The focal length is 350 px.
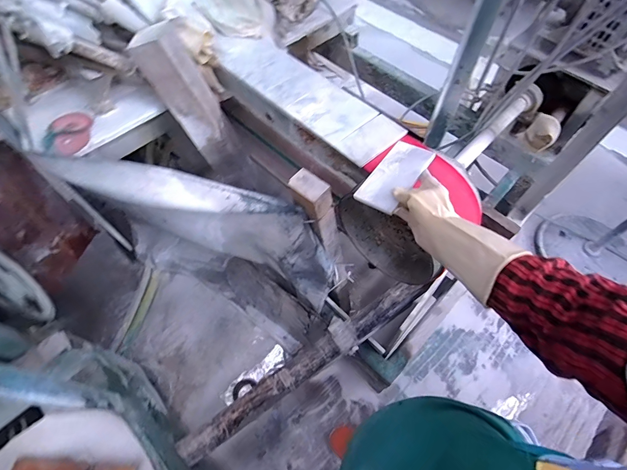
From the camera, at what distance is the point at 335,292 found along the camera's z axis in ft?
3.392

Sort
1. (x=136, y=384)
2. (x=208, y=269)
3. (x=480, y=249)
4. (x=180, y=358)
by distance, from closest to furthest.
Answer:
(x=480, y=249), (x=136, y=384), (x=180, y=358), (x=208, y=269)

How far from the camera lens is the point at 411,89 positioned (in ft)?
3.973

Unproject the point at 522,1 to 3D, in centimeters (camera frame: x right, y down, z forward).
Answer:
(52.3, -58.4, 83.2)

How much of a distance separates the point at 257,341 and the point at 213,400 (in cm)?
22.3

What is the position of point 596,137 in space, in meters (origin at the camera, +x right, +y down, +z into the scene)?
(0.712, -0.246, 0.840)

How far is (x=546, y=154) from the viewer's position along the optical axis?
103.9 centimetres

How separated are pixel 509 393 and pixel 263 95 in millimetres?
1159

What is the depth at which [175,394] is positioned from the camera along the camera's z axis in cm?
112.3

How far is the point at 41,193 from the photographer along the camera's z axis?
119.7 cm

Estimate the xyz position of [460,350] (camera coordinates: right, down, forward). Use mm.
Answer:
(520, 407, 1212)

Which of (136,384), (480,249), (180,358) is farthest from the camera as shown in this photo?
(180,358)

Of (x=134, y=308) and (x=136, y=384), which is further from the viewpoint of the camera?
(x=134, y=308)

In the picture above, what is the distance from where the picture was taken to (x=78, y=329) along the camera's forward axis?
4.133 feet

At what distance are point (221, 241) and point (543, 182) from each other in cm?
103.7

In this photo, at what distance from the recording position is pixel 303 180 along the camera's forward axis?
2.233 feet

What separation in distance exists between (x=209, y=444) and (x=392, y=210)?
2.328 ft

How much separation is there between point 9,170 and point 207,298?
74.2 centimetres

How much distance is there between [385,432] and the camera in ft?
1.432

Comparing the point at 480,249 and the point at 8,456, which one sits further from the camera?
the point at 8,456

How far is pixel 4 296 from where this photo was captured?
0.664m

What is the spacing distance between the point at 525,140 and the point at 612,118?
21.7 cm
